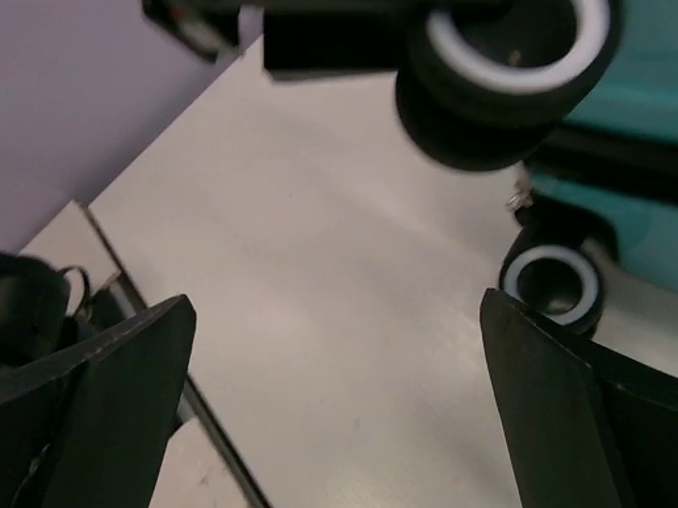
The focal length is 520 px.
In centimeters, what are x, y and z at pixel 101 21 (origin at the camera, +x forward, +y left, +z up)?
(57.6, 26.5, 26.0)

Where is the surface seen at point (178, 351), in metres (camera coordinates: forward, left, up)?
(0.137, 0.042, -0.025)

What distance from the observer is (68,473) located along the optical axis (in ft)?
0.287

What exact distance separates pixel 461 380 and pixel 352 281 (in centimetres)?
11.2

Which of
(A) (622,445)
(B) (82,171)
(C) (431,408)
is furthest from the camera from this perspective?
(B) (82,171)

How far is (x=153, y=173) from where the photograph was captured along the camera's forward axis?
59.5cm

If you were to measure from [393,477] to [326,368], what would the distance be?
8.6 cm

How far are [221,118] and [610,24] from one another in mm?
509

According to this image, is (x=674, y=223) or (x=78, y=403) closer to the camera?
(x=78, y=403)

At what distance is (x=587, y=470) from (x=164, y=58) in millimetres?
665

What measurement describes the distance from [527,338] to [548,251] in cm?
18.0

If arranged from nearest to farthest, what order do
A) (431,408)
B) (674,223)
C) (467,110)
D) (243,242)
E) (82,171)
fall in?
1. (467,110)
2. (674,223)
3. (431,408)
4. (243,242)
5. (82,171)

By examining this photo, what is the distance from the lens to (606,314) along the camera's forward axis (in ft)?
0.944

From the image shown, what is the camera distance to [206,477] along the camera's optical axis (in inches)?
13.98

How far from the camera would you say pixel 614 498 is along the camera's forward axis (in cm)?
7.4

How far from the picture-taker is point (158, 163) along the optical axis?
0.602 metres

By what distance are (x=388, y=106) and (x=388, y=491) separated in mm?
316

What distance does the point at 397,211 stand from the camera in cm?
39.7

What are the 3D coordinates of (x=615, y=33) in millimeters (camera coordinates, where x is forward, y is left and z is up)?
(131, -73, 58)

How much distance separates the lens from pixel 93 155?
0.642m

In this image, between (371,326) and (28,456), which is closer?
(28,456)

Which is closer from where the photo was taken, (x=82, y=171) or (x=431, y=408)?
(x=431, y=408)

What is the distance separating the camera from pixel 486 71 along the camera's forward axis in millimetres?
128
